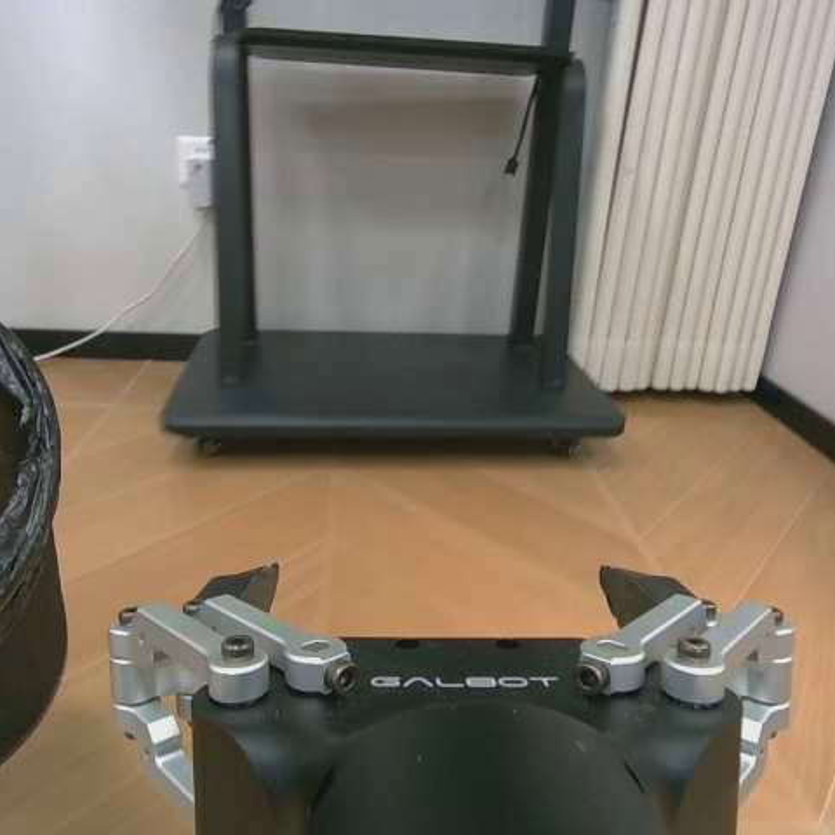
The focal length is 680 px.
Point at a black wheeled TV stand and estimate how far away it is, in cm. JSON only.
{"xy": [251, 383], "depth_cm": 108.7}
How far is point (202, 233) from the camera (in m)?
1.295
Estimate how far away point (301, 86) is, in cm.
121.3
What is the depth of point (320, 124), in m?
1.241
